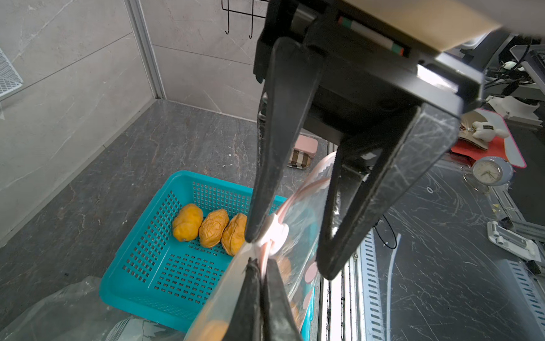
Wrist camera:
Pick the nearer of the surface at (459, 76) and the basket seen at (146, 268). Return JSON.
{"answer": "surface at (459, 76)"}
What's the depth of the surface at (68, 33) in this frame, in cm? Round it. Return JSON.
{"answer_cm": 48}
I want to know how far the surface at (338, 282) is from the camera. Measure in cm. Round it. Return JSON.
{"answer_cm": 50}
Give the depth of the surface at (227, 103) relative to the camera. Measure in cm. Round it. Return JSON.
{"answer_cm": 84}
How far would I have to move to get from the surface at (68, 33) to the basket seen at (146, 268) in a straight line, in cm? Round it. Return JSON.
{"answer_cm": 58}
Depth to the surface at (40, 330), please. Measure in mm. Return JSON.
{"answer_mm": 336}
